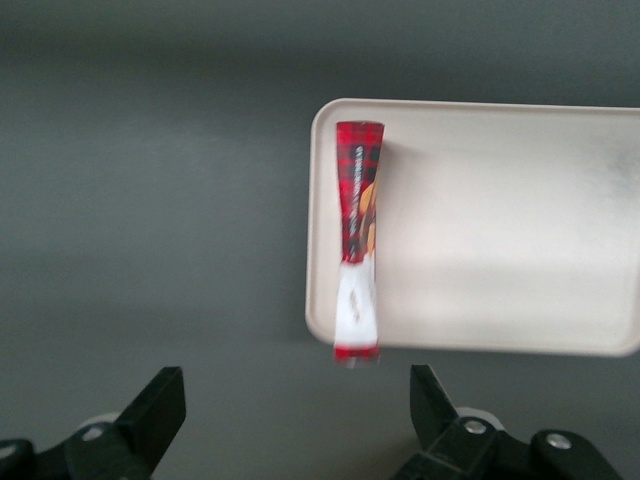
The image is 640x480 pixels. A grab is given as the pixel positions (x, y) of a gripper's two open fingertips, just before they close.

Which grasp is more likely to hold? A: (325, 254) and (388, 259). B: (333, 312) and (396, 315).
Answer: A

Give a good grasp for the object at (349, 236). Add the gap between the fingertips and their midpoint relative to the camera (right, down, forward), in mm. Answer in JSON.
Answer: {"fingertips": [[329, 242], [384, 243]], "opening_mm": 51, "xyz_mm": [32, -2, 359]}

